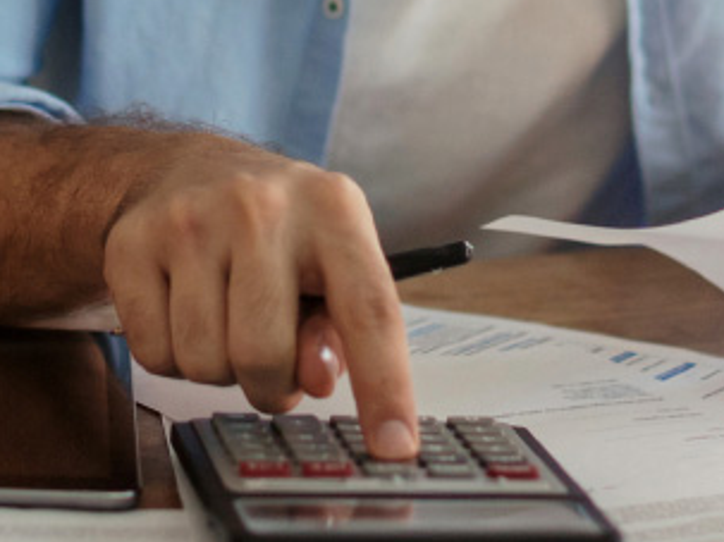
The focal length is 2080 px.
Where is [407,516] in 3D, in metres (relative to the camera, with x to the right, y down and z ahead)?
(0.01, 0.06, 0.50)

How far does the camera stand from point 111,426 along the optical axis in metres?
0.62

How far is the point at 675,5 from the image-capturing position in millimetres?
1132

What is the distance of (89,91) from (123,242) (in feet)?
1.49

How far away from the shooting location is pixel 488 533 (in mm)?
490

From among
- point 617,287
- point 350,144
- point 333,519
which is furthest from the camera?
point 350,144

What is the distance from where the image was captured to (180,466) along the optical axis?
582 mm

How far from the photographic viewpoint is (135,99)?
1.06m

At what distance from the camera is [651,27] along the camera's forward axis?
1134mm

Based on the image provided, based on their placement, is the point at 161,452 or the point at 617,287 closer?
the point at 161,452

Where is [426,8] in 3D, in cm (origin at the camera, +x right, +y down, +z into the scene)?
(3, -14, 111)

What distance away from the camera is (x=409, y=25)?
1107mm

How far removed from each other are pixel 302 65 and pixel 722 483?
51 cm

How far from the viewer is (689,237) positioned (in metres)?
0.72

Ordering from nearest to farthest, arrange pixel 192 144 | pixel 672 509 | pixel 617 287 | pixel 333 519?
pixel 333 519 → pixel 672 509 → pixel 192 144 → pixel 617 287

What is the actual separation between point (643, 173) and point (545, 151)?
57 millimetres

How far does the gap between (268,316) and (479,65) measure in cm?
57

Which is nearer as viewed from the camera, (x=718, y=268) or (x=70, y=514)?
(x=70, y=514)

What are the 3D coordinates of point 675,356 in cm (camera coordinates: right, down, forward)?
(12, 3, 81)

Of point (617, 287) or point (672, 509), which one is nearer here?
point (672, 509)

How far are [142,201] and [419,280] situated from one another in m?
0.31

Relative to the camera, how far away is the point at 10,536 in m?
0.51

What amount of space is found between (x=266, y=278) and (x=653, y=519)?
0.41 ft
